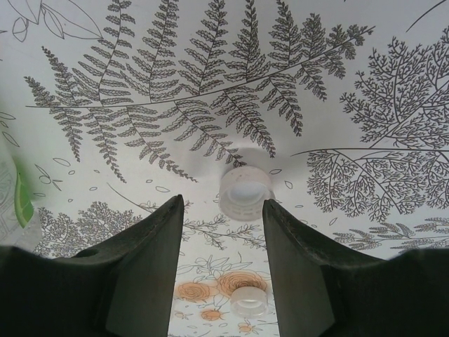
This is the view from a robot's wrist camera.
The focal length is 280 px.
**After a quarter turn to the right, which edge would the green-labelled bottle at [17, 196] be closer to, the top or bottom?**
top

**If the white cap at [245, 192] and the green-labelled bottle at [17, 196] were both pushed leftward across the camera's view, which of the white cap at [245, 192] or the green-labelled bottle at [17, 196] would be in the lead?**
the green-labelled bottle

